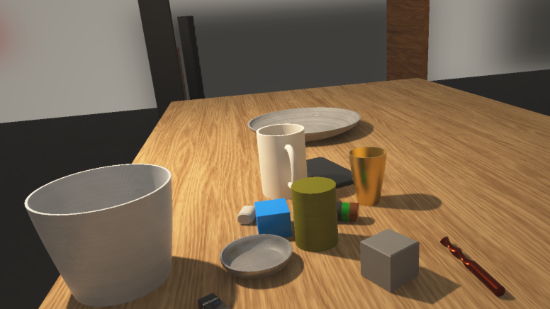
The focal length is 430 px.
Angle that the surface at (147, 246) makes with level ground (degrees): 80 degrees
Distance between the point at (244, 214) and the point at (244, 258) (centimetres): 10 centimetres
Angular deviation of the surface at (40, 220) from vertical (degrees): 6 degrees
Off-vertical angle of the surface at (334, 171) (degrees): 90 degrees
